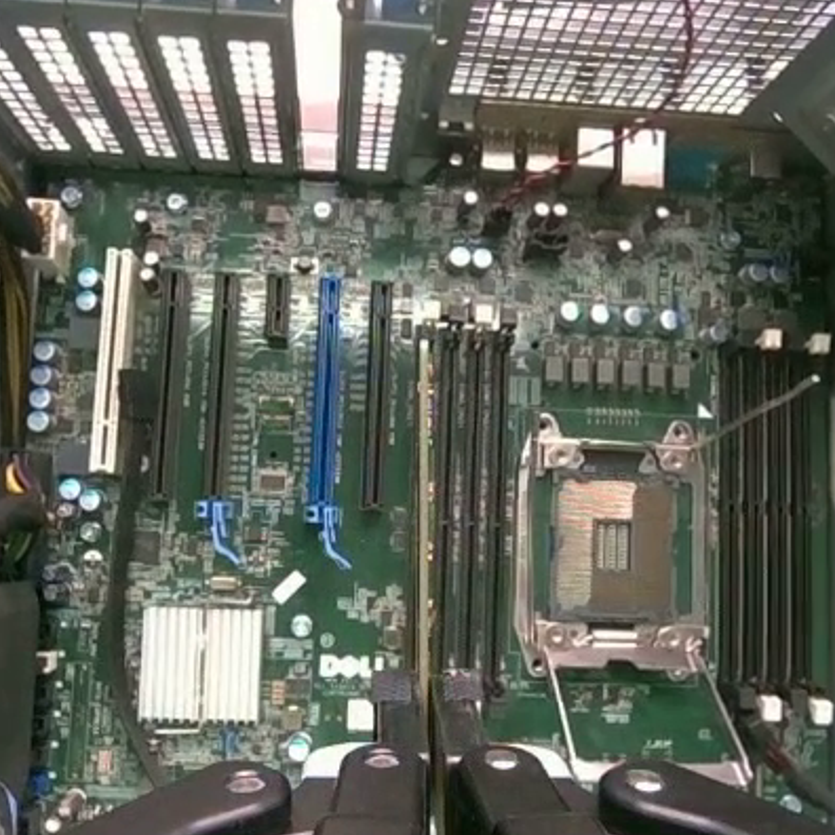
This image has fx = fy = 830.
Range to the motherboard, in centimeters?
Answer:
~32.1 cm
The silver heat sink: how wide, in centimeters?
Answer:
~4.3 cm
Checking: how far is the silver heat sink at [201, 665] from the open processor socket at [612, 549], in centimeters?
Answer:
~16.5 cm
What's the camera's distance to the open processor socket, in centimeters?
Answer:
~32.9 cm
